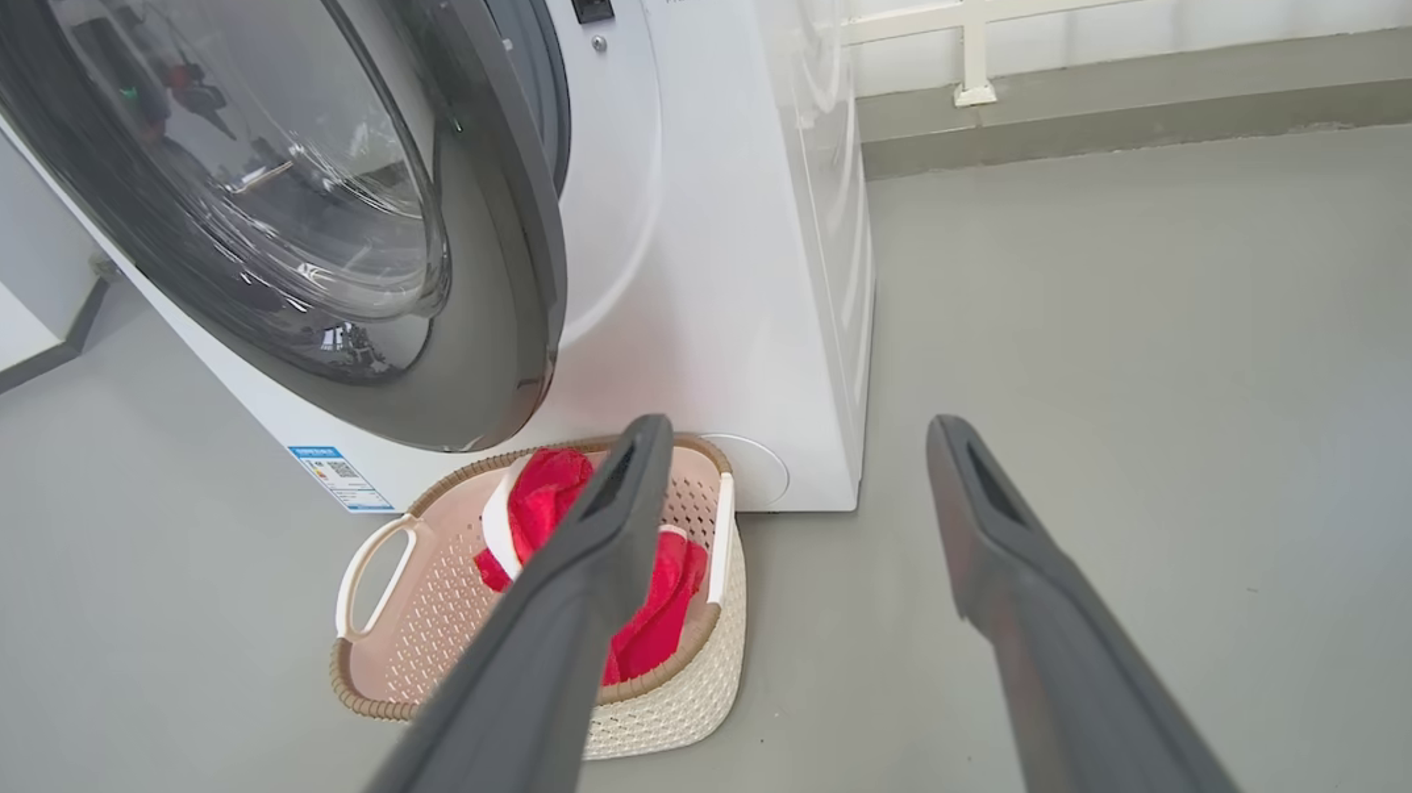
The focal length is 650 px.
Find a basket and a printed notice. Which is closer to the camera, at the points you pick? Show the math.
Basket: at (658, 713), depth ~ 44.1 cm
Printed notice: at (325, 463), depth ~ 70.3 cm
Depths: 44.1 < 70.3
Answer: basket
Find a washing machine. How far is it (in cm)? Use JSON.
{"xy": [425, 97], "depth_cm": 25.7}
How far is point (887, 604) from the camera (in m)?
0.571
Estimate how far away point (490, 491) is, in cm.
60.7
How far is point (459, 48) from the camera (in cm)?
24.2
